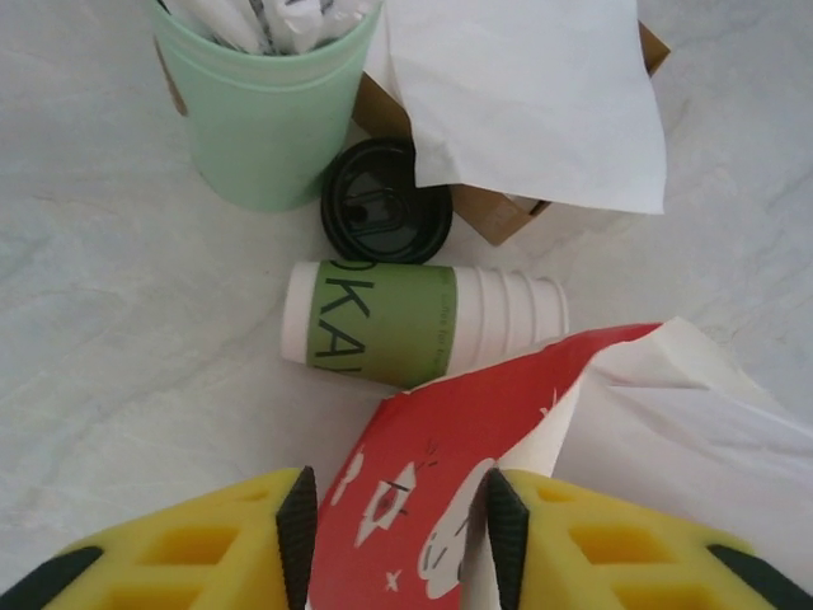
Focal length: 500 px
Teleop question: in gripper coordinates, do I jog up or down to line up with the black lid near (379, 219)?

Down

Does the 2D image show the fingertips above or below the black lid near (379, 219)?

Below

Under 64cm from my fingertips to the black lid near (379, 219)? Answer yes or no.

Yes

